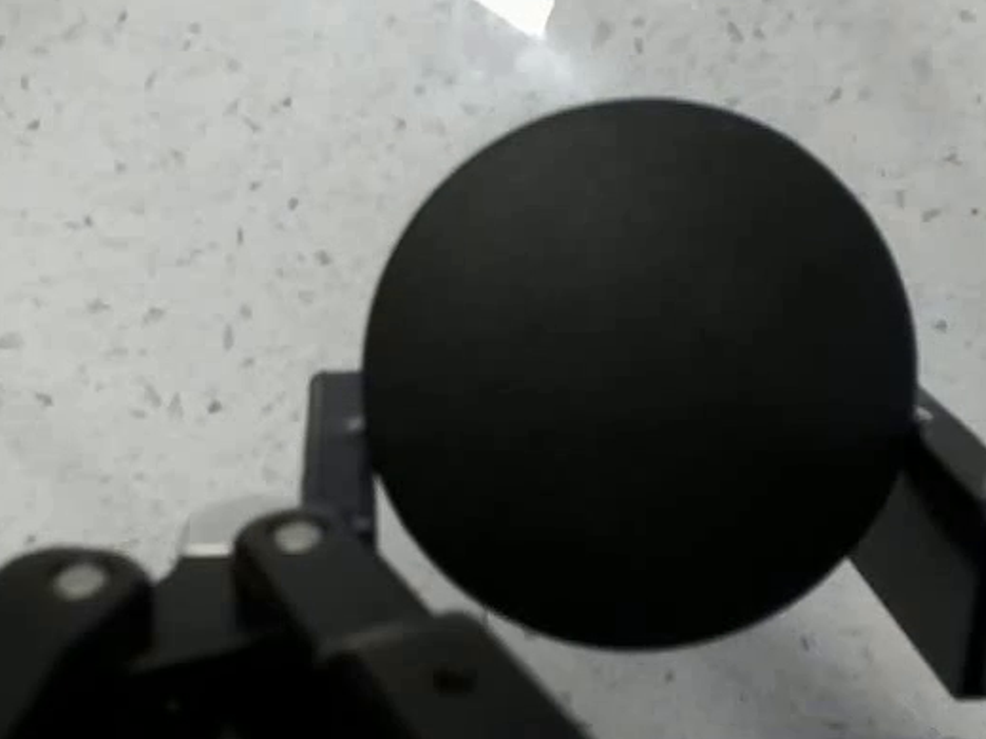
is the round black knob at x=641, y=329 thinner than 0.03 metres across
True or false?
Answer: false
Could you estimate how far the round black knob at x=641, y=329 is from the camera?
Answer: about 5.8 inches
